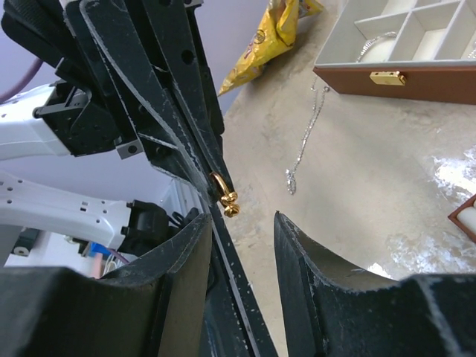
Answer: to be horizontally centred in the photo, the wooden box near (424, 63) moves left.
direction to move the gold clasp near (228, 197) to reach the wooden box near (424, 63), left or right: right
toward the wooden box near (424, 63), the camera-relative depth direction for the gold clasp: farther
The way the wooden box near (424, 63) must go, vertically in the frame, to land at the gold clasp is down.
